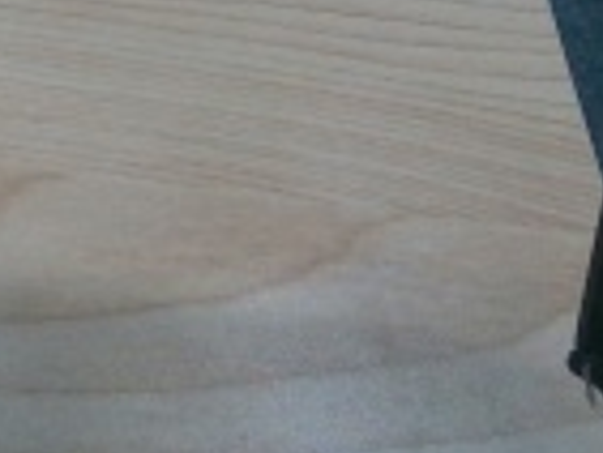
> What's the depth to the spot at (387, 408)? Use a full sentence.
The spot at (387, 408) lies at roughly 131 millimetres from the camera.
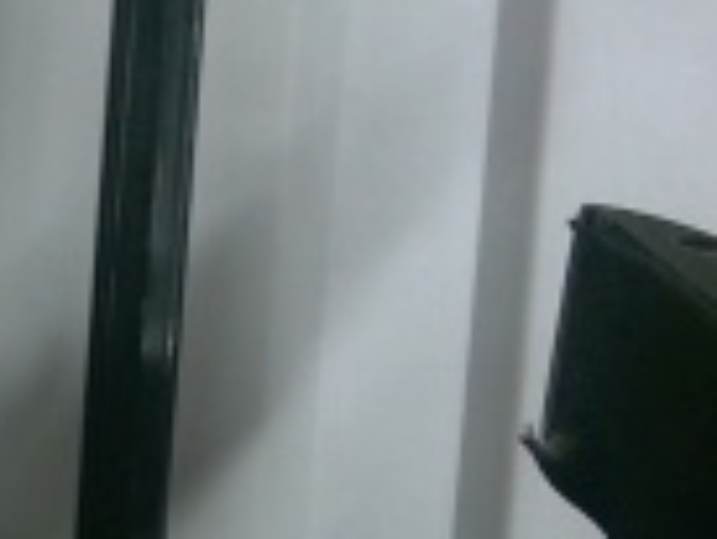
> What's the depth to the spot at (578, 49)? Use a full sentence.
The spot at (578, 49) lies at roughly 155 millimetres from the camera.
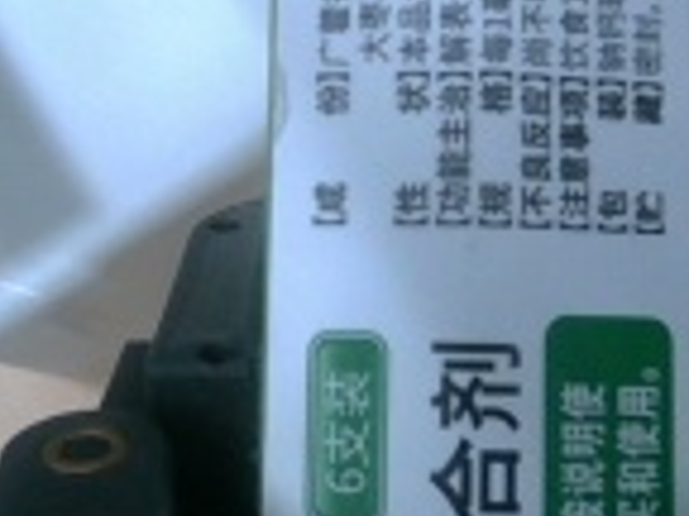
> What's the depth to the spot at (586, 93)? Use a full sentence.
The spot at (586, 93) lies at roughly 74 millimetres from the camera.
